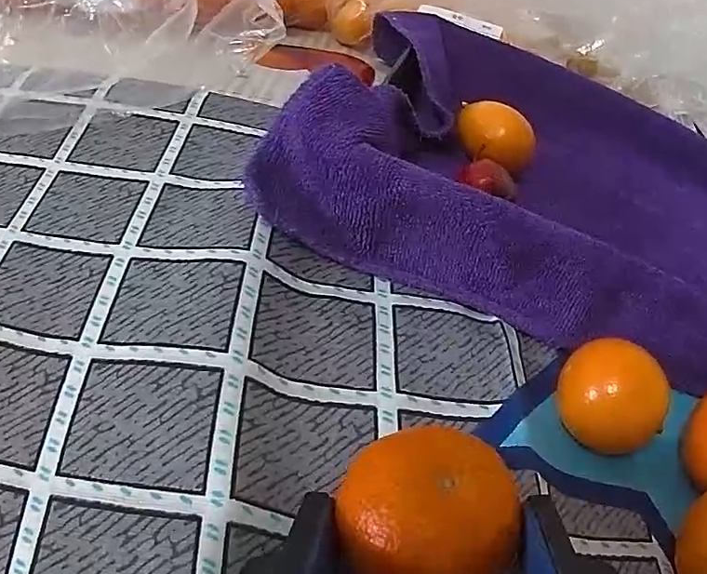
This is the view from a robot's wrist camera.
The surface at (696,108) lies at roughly 34 cm from the camera.
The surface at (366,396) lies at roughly 15 cm from the camera.
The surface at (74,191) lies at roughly 18 cm from the camera.
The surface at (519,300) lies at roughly 18 cm from the camera.
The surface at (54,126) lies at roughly 20 cm from the camera.
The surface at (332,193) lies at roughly 18 cm from the camera.
